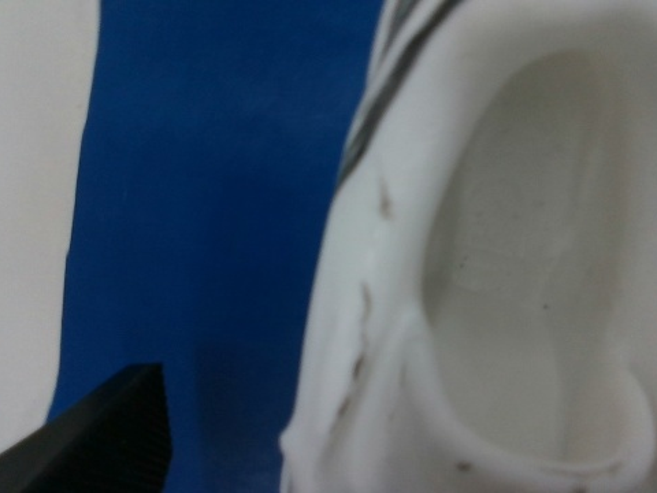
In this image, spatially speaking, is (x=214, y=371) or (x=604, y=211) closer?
(x=604, y=211)

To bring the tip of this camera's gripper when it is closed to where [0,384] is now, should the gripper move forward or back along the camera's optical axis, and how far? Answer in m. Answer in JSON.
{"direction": "forward", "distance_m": 0.028}

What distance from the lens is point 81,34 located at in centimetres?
11.6

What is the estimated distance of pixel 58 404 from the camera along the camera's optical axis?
0.144 meters

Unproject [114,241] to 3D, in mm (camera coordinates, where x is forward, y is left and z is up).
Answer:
(128, 44, 1)

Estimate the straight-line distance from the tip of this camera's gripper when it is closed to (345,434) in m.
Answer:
0.014

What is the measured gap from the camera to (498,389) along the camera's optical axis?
122mm

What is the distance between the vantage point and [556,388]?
12.0cm

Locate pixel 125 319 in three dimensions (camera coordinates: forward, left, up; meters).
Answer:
(0.134, 0.044, -0.016)

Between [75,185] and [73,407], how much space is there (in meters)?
0.047

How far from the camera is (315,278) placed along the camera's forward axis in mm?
125

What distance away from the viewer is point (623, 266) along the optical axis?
11.6 cm

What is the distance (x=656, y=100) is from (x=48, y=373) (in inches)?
5.40

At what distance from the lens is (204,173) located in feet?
0.395

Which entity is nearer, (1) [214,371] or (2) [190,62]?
(2) [190,62]

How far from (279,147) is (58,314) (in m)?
0.064

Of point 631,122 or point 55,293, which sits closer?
point 631,122

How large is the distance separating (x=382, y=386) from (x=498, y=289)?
0.031 meters

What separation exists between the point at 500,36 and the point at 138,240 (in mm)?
79

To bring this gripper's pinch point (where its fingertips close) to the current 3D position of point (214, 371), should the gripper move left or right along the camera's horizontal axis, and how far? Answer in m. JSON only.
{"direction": "left", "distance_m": 0.034}

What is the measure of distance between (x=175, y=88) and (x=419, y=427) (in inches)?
3.18

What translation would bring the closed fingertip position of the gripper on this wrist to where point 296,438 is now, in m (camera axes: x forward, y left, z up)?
(0.017, 0.016, -0.009)

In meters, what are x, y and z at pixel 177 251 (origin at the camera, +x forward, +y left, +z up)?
(0.127, 0.031, -0.001)

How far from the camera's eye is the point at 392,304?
12.4 centimetres

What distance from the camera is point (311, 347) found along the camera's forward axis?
129 mm
